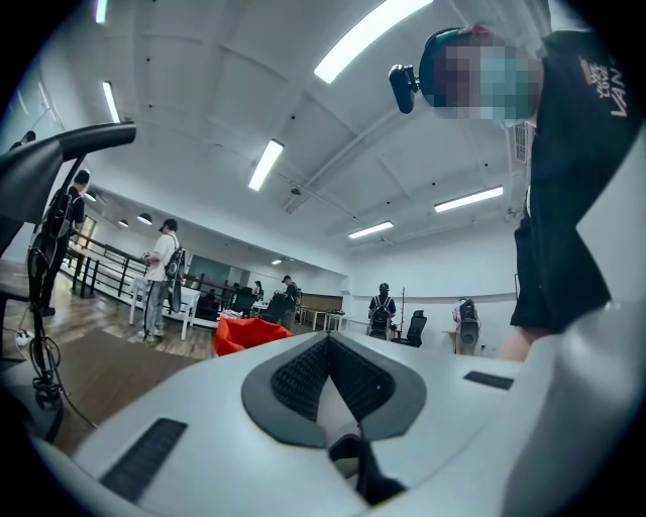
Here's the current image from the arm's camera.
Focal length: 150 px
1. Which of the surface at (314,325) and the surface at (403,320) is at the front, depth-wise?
The surface at (403,320).
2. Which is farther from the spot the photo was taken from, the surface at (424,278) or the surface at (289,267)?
The surface at (289,267).
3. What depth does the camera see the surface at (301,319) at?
5.36 metres.
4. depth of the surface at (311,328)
4.86 metres.
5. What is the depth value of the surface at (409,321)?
3.35 metres.
